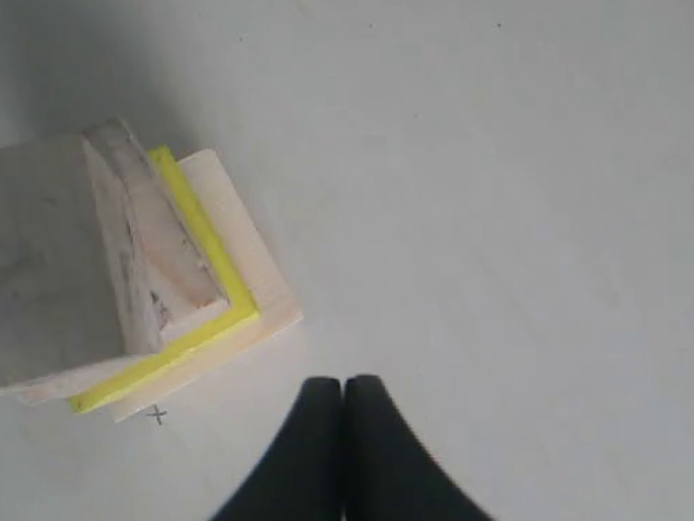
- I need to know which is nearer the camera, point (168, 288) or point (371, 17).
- point (168, 288)
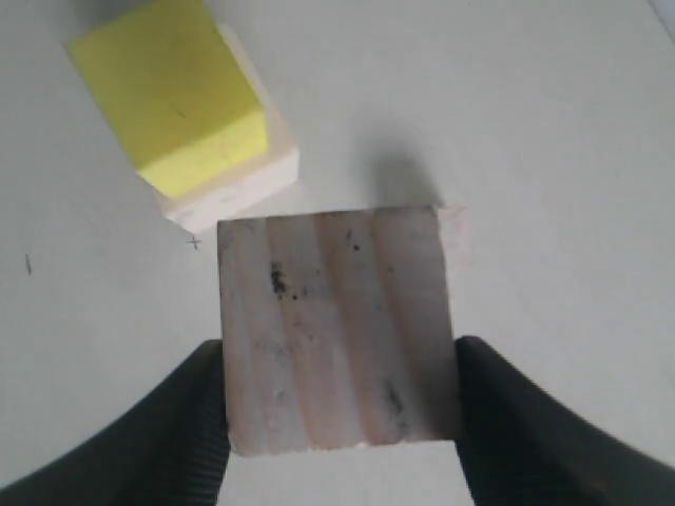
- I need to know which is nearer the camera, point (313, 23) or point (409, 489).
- point (409, 489)
